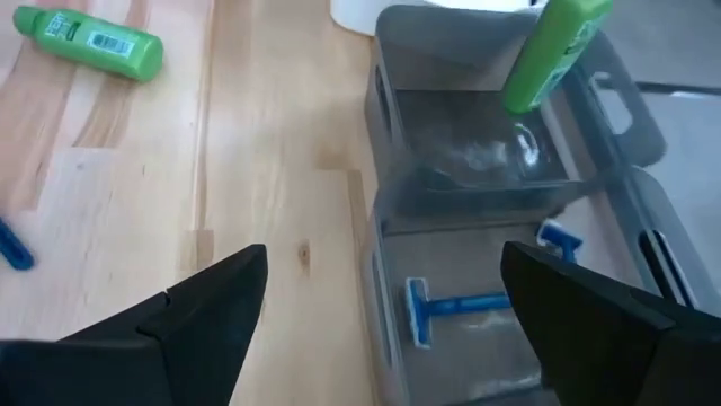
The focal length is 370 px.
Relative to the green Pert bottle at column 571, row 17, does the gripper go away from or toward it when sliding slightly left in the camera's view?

away from

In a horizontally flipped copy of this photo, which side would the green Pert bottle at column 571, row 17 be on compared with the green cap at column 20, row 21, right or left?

left

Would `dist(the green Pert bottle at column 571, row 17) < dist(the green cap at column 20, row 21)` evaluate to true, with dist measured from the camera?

yes

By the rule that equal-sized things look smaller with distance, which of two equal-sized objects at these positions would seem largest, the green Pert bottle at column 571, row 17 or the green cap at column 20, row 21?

the green Pert bottle

